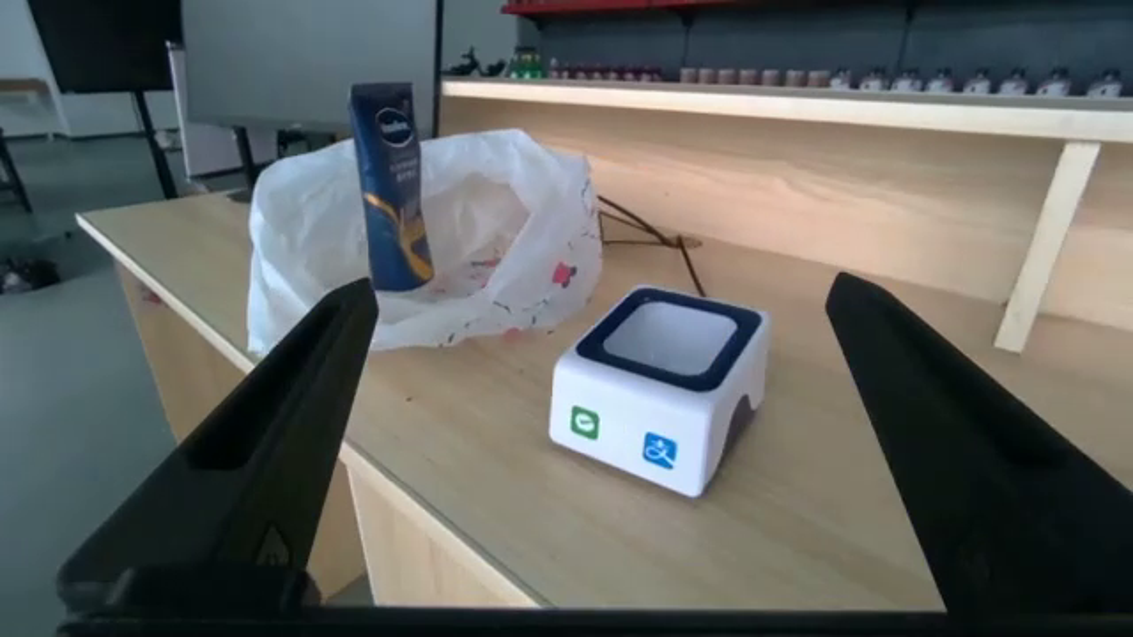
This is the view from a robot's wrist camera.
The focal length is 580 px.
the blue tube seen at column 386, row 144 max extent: 172 millimetres
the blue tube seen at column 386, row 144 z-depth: 468 millimetres
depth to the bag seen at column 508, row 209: 659 millimetres
